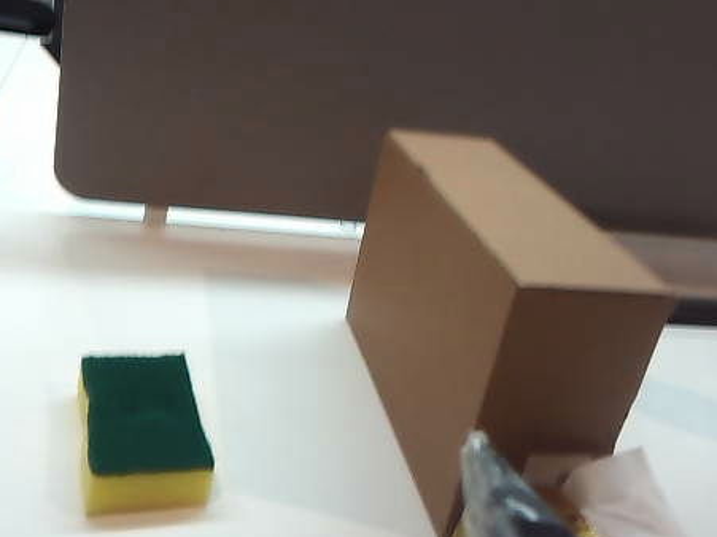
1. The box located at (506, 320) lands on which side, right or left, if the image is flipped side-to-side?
left
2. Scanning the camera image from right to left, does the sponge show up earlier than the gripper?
no
